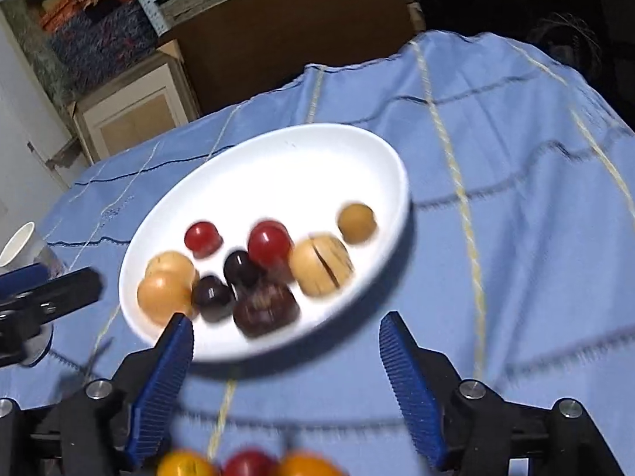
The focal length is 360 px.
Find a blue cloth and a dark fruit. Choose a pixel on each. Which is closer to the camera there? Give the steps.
Blue cloth: at (573, 304), depth ≈ 15.6 cm
Dark fruit: at (212, 297), depth ≈ 24.5 cm
Compare the depths: 15.6 < 24.5
Closer to the camera: blue cloth
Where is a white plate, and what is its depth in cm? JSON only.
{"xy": [293, 175], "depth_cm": 35.7}
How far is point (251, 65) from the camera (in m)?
1.21
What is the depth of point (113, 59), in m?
1.35
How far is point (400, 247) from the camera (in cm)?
25.1
